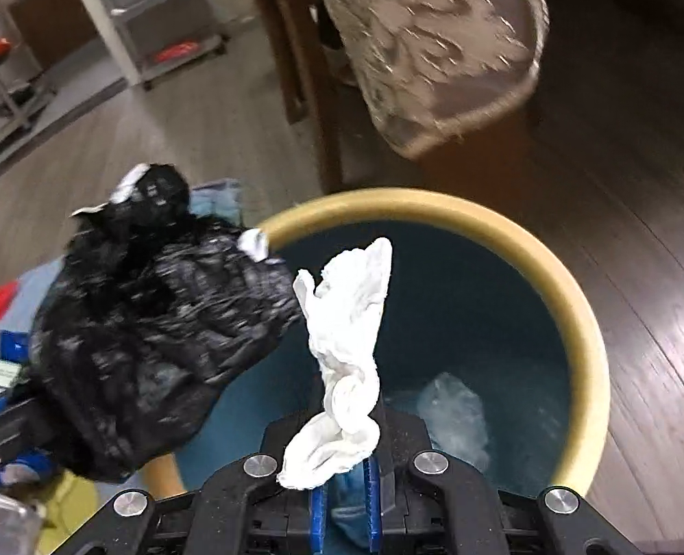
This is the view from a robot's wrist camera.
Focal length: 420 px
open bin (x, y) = column 579, row 320
